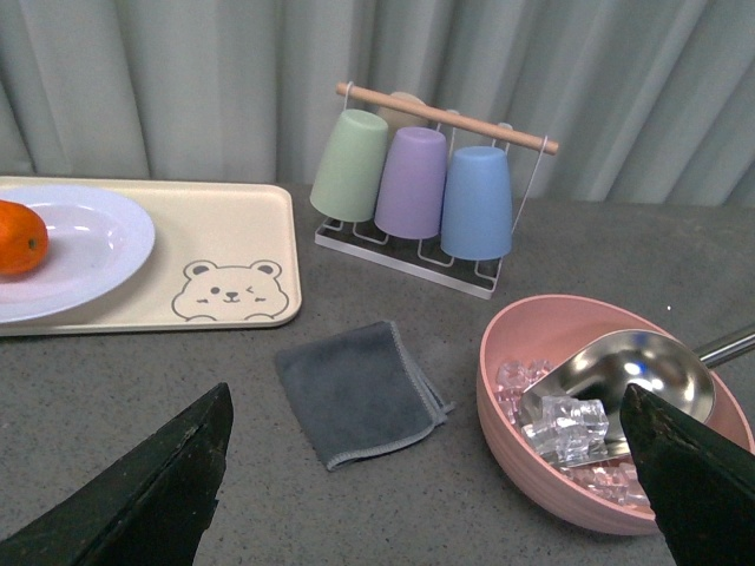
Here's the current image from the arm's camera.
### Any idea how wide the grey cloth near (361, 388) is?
0.123 m

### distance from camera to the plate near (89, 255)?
0.512 m

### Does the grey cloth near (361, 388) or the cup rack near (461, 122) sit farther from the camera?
The cup rack

